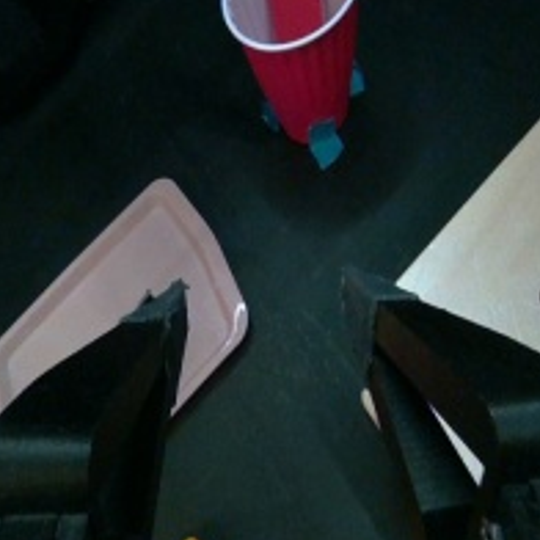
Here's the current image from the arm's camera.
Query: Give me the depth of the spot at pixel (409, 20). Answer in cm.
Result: Approximately 41.3 centimeters.
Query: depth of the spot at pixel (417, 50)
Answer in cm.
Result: I'd say 39.9 centimeters.
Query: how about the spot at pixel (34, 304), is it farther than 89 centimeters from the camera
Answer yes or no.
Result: no
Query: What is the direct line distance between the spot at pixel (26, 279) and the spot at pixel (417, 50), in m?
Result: Somewhere around 0.417 meters.
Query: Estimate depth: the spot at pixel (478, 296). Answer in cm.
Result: The camera is 25.3 centimeters from the spot at pixel (478, 296).
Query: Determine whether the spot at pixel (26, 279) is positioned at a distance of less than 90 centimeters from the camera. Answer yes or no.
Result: yes
